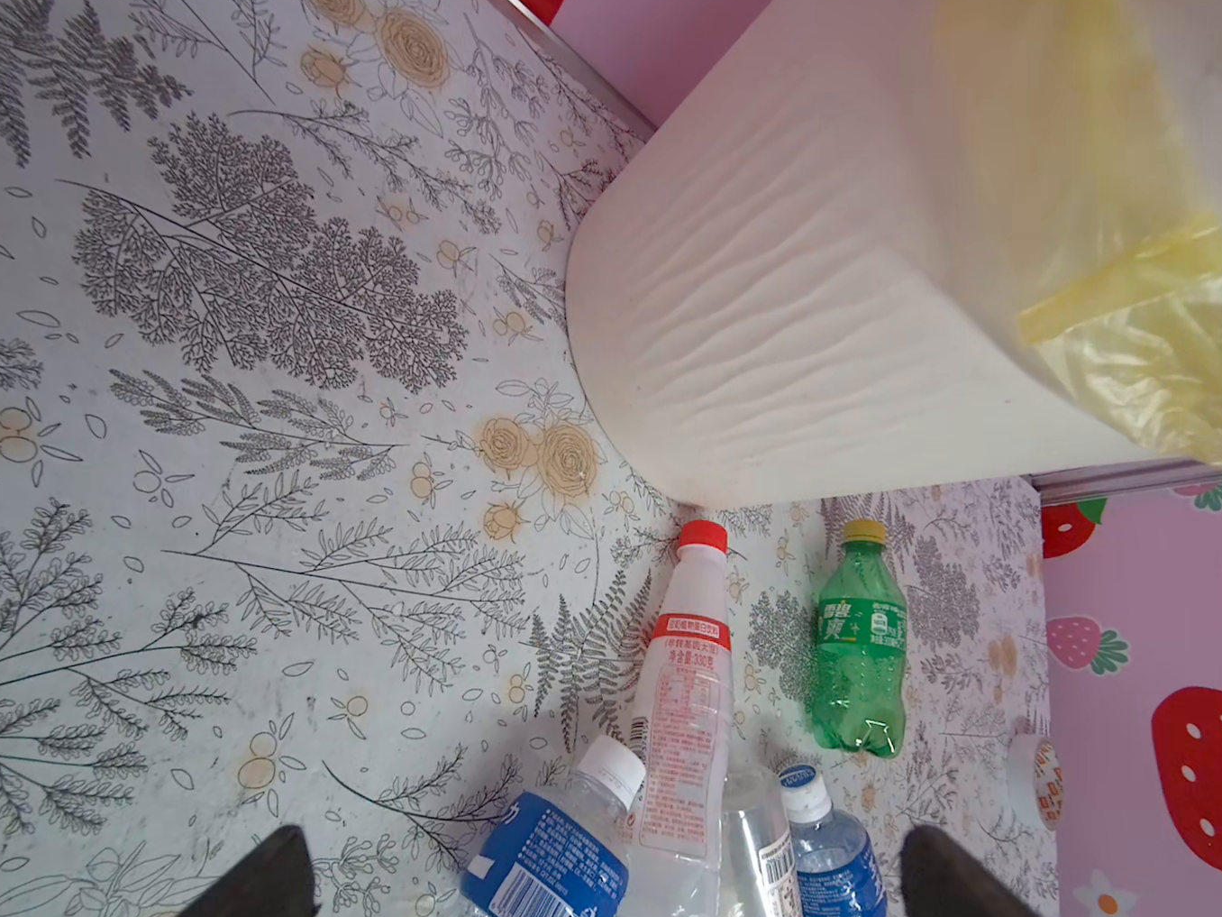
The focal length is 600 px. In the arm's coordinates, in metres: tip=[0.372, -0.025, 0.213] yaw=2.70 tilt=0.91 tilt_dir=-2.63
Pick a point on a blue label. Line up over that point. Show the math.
Blue label: pixel (543, 877)
Spot straight below the gripper: (316, 744)
Offset right in the image ≈ 0.080 m
Offset up in the image ≈ -0.051 m
Image right, in the arm's axes = (cos(yaw), sin(yaw)) = (cos(2.70), sin(2.70)) = (-0.904, 0.427)
Image up, in the arm's axes = (-sin(yaw), cos(yaw)) = (-0.427, -0.904)
Move = offset right × image right + offset up × image up = 0.080 × (-0.904, 0.427) + (-0.051) × (-0.427, -0.904) = (-0.051, 0.080) m
Goal = tip + move = (0.372, -0.025) + (-0.051, 0.080) = (0.321, 0.055) m
Distance to move = √((-0.051)² + 0.080²) = 0.095 m
Lined up to begin with (within 0.02 m)? 0.095 ≥ 0.02, so no
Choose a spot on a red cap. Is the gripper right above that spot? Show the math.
Red cap: pixel (700, 532)
Spot straight below the gripper: (316, 744)
Offset right in the image ≈ 0.203 m
Offset up in the image ≈ 0.104 m
Image right, in the arm's axes = (cos(yaw), sin(yaw)) = (cos(2.70), sin(2.70)) = (-0.904, 0.427)
Image up, in the arm's axes = (-sin(yaw), cos(yaw)) = (-0.427, -0.904)
Move = offset right × image right + offset up × image up = 0.203 × (-0.904, 0.427) + 0.104 × (-0.427, -0.904) = (-0.228, -0.007) m
Goal = tip + move = (0.372, -0.025) + (-0.228, -0.007) = (0.144, -0.032) m
Distance to move = √((-0.228)² + (-0.007)²) = 0.228 m
Lined up (within 0.02 m)? 0.228 ≥ 0.02, so no
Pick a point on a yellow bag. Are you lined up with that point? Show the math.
Yellow bag: pixel (1217, 111)
Spot straight below the gripper: (316, 744)
Offset right in the image ≈ 0.120 m
Offset up in the image ≈ 0.143 m
Image right, in the arm's axes = (cos(yaw), sin(yaw)) = (cos(2.70), sin(2.70)) = (-0.904, 0.427)
Image up, in the arm's axes = (-sin(yaw), cos(yaw)) = (-0.427, -0.904)
Move = offset right × image right + offset up × image up = 0.120 × (-0.904, 0.427) + 0.143 × (-0.427, -0.904) = (-0.170, -0.078) m
Goal = tip + move = (0.372, -0.025) + (-0.170, -0.078) = (0.202, -0.103) m
Distance to move = √((-0.170)² + (-0.078)²) = 0.187 m
Lined up (within 0.02 m)? 0.187 ≥ 0.02, so no
